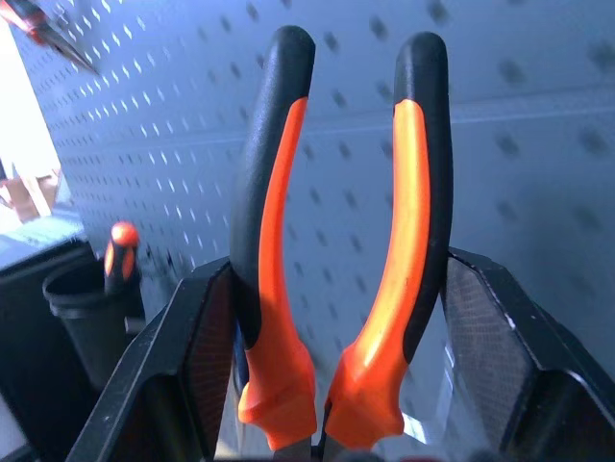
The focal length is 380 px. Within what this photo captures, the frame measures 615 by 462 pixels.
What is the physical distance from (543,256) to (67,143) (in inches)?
19.81

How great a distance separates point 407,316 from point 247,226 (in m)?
0.040

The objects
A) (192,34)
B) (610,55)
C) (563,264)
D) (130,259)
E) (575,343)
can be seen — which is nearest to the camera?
(575,343)

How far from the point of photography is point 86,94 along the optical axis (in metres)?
0.360

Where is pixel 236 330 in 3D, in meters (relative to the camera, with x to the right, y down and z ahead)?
(-0.016, 0.024, 0.093)

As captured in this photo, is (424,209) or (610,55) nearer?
(424,209)

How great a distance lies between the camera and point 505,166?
13.2 cm

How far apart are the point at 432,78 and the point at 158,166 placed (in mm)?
274

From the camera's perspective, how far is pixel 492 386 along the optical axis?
0.071 m

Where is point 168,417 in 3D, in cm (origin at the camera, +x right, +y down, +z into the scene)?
(-2.3, 3.1, 6.3)

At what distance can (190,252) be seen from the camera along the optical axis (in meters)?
0.328

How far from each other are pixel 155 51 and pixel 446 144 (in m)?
0.241

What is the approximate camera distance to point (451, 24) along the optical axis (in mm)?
128

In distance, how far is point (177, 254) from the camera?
348mm

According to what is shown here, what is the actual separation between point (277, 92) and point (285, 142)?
0.011 metres

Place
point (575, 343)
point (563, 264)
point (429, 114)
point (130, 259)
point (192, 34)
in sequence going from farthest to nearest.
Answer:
1. point (130, 259)
2. point (192, 34)
3. point (563, 264)
4. point (429, 114)
5. point (575, 343)

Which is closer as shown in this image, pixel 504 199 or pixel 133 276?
pixel 504 199

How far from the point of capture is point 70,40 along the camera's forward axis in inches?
13.19

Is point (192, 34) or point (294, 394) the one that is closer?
point (294, 394)

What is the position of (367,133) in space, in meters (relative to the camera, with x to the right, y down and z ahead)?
(0.028, -0.043, 0.164)

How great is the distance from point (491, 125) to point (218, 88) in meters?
0.156

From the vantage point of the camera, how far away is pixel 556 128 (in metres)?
0.119

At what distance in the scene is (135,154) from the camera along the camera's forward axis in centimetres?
33.5
